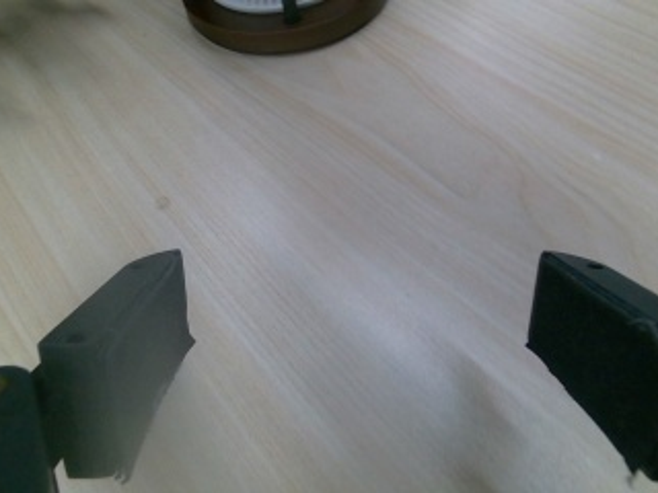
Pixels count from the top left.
**Question:** Find the distance between the holder at pixel [280, 31] and the camera.
**Answer:** The holder at pixel [280, 31] appears at a camera distance of 19.7 centimeters.

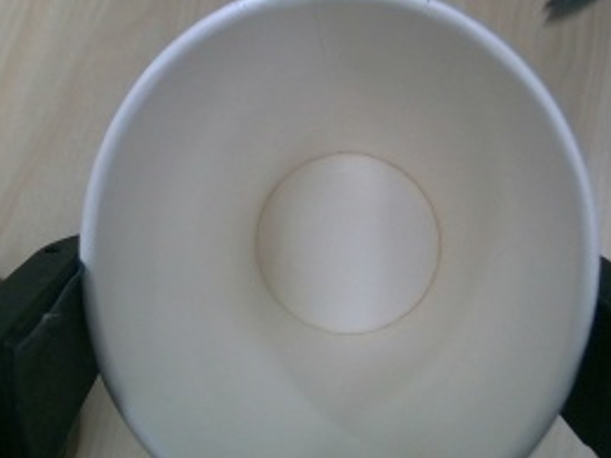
**Question:** Find the distance between the spot at pixel [5, 367] and the camera.
**Answer:** The spot at pixel [5, 367] appears at a camera distance of 5.9 centimeters.

